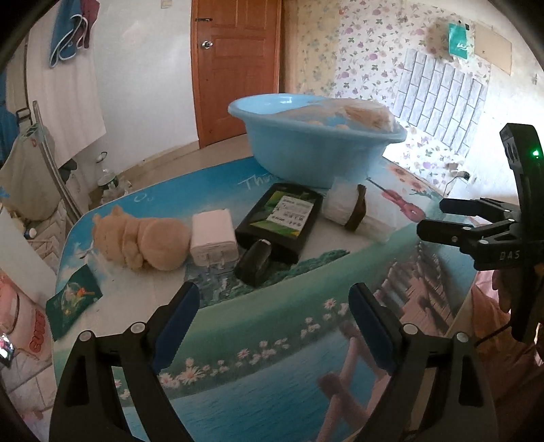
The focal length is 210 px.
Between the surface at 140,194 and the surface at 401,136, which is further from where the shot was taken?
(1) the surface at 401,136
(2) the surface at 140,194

2

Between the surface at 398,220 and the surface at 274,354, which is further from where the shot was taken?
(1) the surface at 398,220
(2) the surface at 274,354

1

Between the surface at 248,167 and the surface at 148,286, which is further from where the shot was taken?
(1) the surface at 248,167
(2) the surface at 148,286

1

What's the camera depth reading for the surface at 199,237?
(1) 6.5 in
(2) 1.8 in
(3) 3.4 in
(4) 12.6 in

1

